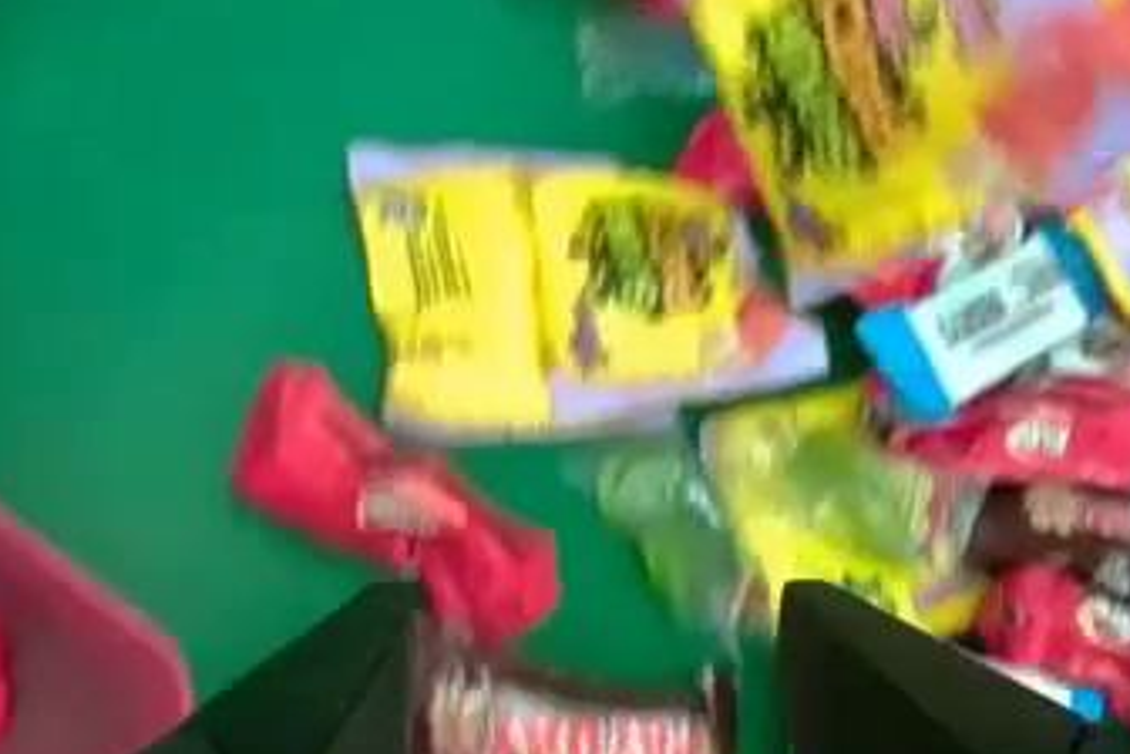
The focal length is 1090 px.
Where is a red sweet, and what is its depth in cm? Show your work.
Location: (374, 499)
Edge pixels: (254, 414), (548, 610)
Apparent size = √((548 − 254)² + (610 − 414)²) = 353 px
Real size ≈ 8.4 cm
Distance = focal length × real size / apparent size = 1090 × 8.4 / 353 = 25.9 cm
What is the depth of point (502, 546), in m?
0.26
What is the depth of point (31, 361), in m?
0.26
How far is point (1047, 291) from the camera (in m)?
0.32
